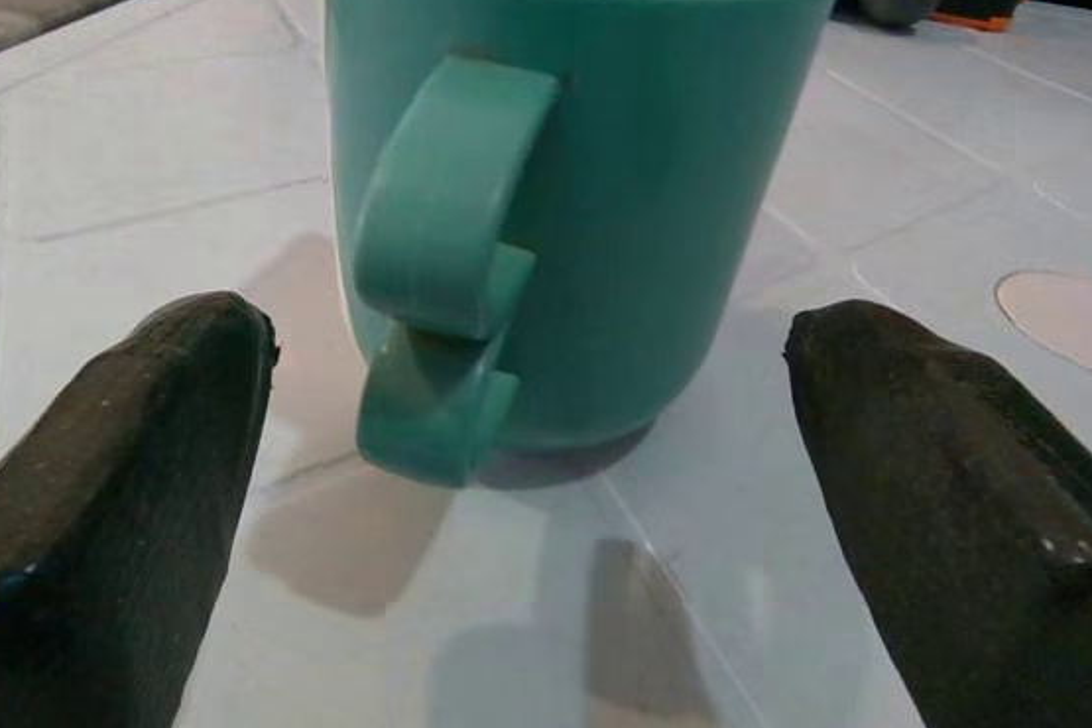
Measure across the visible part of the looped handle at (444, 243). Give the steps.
True size ~ 5.2 cm
Endpoints: (412, 475), (470, 59)
Size in pixels = sqrt((470 - 412)**2 + (475 - 59)**2) = 420 px
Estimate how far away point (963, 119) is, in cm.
32.5
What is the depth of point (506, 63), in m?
0.095
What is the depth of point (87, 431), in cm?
6.4
